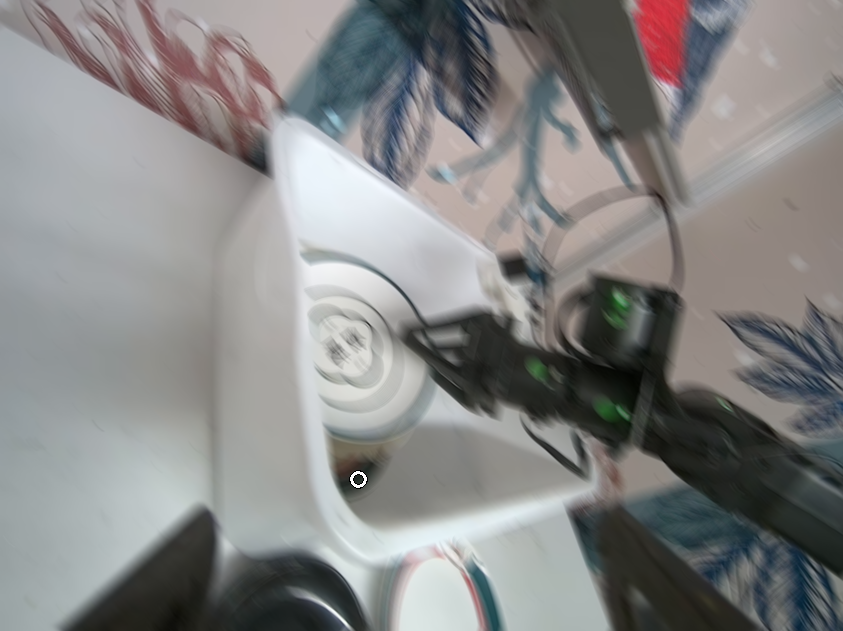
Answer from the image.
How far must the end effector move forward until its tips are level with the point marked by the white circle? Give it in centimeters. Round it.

19 cm

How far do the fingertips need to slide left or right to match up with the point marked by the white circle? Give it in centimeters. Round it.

Left 4 cm

